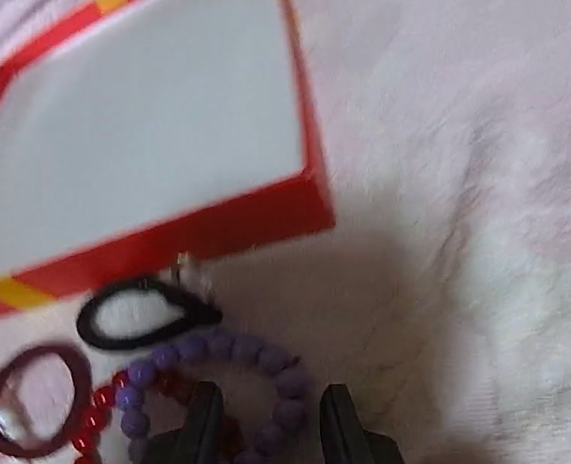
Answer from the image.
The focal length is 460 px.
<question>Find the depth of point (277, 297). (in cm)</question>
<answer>15.1</answer>
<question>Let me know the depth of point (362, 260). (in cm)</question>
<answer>14.9</answer>
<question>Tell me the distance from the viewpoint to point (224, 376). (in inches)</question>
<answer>5.5</answer>
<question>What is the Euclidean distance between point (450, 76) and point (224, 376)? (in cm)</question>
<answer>15.4</answer>
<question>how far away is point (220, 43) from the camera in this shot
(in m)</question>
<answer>0.245</answer>
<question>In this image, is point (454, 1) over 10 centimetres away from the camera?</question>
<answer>yes</answer>
